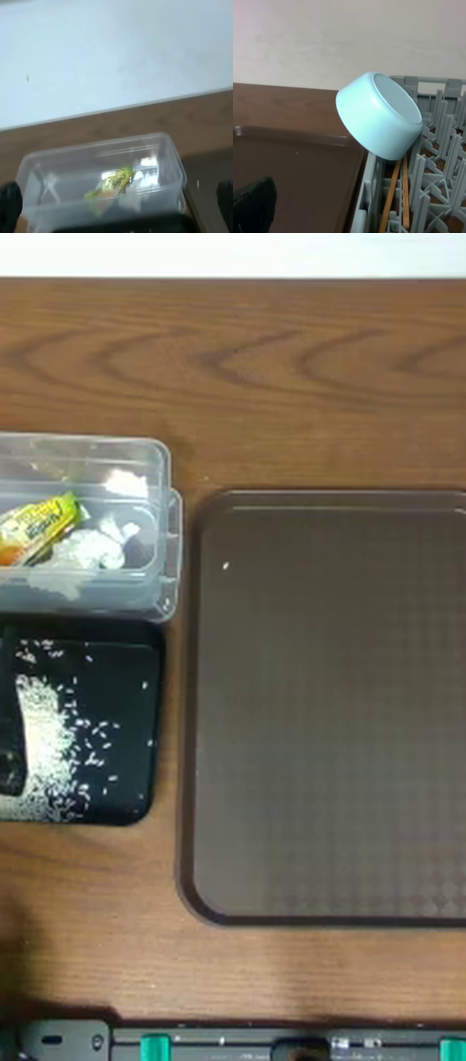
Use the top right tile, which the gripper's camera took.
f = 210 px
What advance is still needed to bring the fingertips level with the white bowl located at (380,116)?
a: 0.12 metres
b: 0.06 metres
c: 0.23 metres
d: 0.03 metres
a
